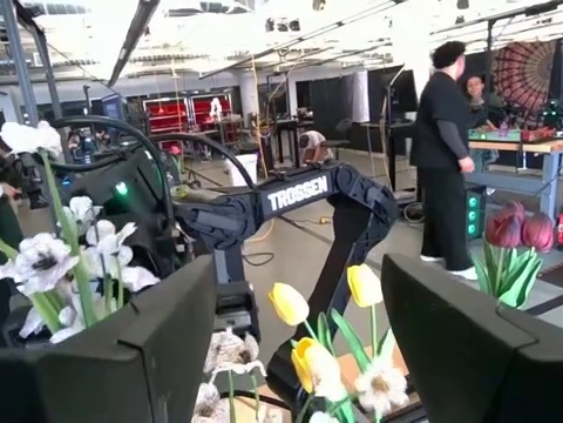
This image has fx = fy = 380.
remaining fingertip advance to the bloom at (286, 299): 237 millimeters
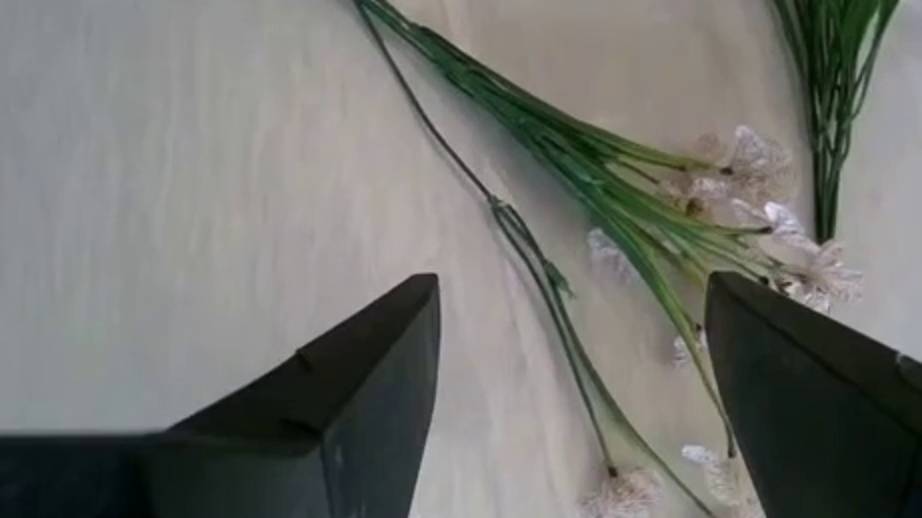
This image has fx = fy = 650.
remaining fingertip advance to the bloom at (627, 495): 101 millimeters
